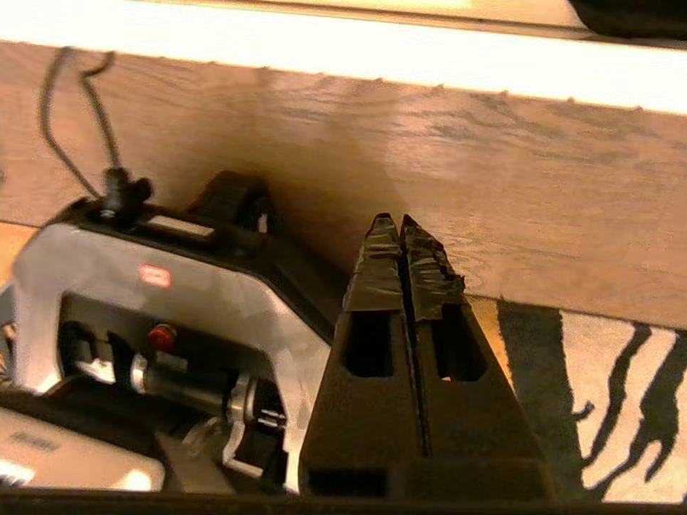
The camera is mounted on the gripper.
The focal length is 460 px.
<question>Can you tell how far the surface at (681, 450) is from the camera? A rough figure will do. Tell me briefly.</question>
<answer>About 692 mm.</answer>
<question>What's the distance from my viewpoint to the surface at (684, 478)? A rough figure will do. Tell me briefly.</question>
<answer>I'd say 712 mm.</answer>
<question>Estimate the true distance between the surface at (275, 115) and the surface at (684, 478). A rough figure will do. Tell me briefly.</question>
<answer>842 mm or so.</answer>
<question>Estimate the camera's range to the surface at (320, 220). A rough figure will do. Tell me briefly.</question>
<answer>Depth: 669 mm.</answer>
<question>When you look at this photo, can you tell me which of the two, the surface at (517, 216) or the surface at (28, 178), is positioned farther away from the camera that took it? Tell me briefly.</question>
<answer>That's the surface at (28, 178).</answer>
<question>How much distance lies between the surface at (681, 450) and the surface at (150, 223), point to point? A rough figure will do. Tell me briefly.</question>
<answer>826 mm or so.</answer>
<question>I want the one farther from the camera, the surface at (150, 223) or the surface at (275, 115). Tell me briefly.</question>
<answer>My answer is the surface at (275, 115).</answer>
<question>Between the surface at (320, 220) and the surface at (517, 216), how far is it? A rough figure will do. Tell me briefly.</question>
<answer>I get 272 mm.</answer>
